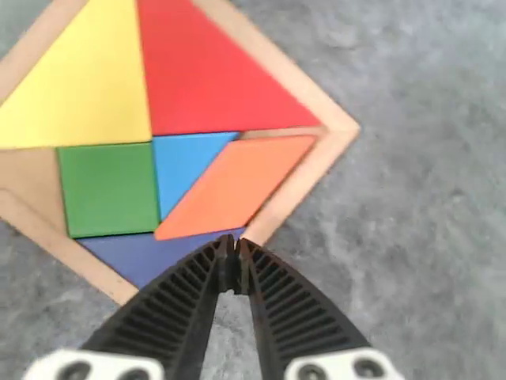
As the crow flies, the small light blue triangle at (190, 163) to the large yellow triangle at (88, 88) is 4.7 cm.
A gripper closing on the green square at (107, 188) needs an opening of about 3.5 cm.
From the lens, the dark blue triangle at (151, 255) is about 14.6 cm away.
